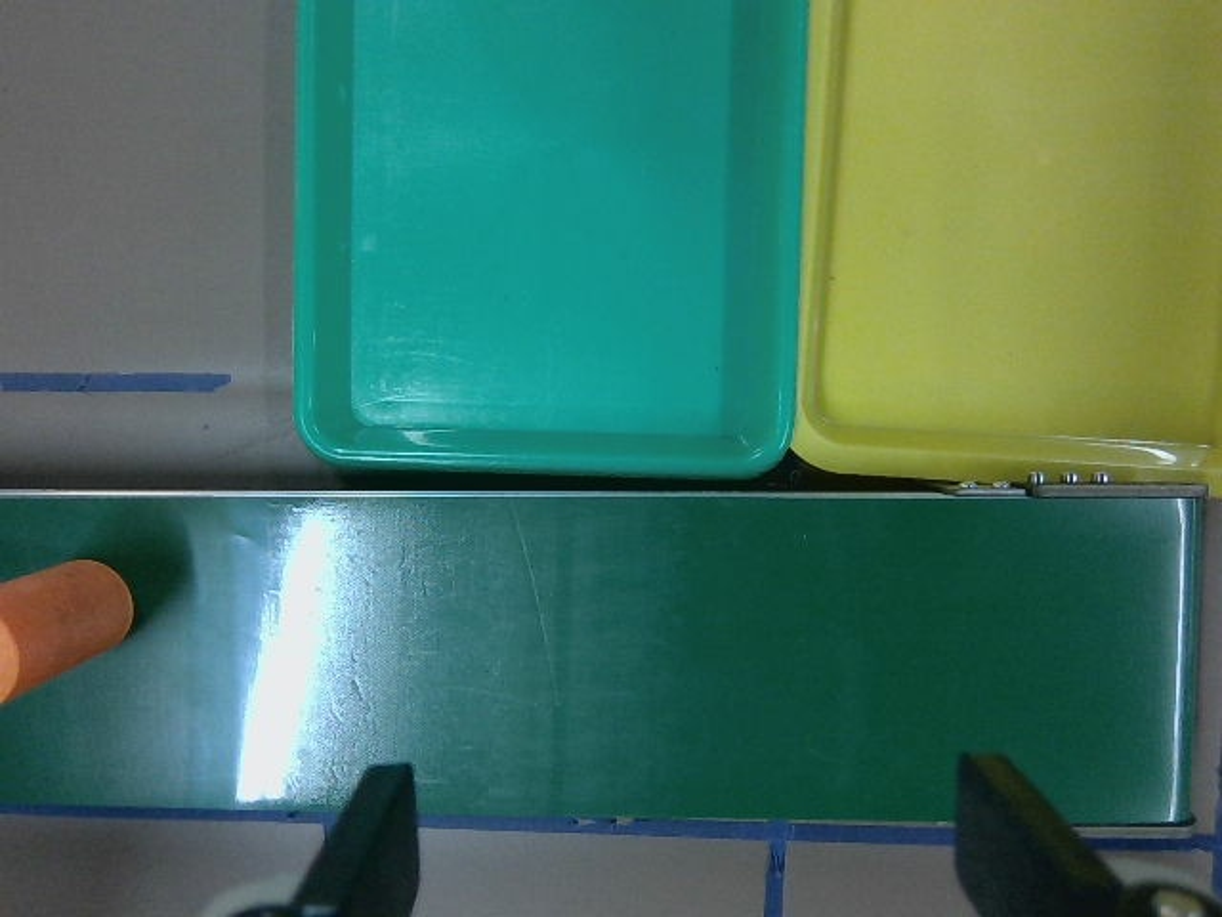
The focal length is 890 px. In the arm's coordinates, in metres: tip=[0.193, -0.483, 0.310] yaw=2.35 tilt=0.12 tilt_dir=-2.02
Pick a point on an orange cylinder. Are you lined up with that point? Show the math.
Orange cylinder: pixel (65, 612)
Where the gripper would land: (666, 587)
Gap right in the picture ≈ -0.253 m
Gap up in the picture ≈ 0.000 m
Picture right, in the arm's axes = (cos(yaw), sin(yaw)) = (cos(2.35), sin(2.35)) = (-0.703, 0.711)
Picture up, in the arm's axes = (-sin(yaw), cos(yaw)) = (-0.711, -0.703)
Move = gap right * picture right + gap up * picture up = -0.253 * (-0.703, 0.711) + 0.000 * (-0.711, -0.703) = (0.178, -0.180) m
Target = tip + move = (0.193, -0.483) + (0.178, -0.180) = (0.371, -0.663) m
Length of the move = sqrt(0.178^2 + (-0.180)^2) = 0.253 m
Lined up (within 0.02 m)? 0.253 >= 0.02, so no
